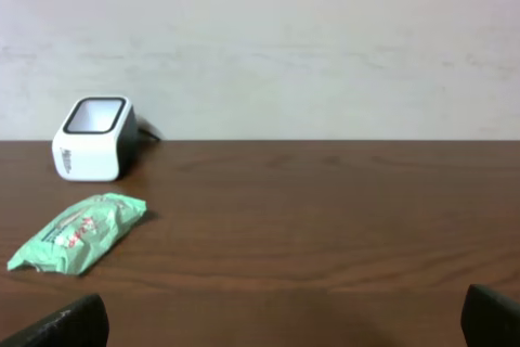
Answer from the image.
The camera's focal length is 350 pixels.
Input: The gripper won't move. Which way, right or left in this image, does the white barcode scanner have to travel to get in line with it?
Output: right
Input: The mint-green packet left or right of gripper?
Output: left
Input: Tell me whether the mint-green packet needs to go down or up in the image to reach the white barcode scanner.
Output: up
